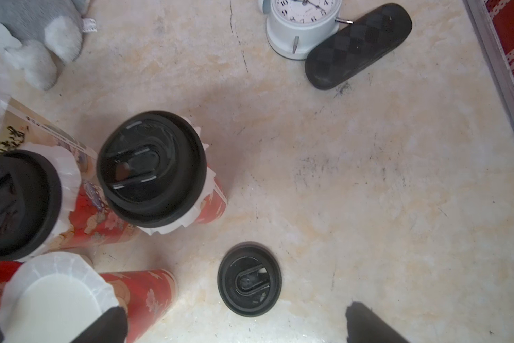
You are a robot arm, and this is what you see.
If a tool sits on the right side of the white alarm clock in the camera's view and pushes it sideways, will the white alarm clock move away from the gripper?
no

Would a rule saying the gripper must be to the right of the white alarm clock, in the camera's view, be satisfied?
no

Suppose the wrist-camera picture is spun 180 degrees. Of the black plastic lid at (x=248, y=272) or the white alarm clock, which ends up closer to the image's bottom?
the white alarm clock

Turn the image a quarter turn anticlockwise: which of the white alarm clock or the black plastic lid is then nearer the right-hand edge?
the black plastic lid

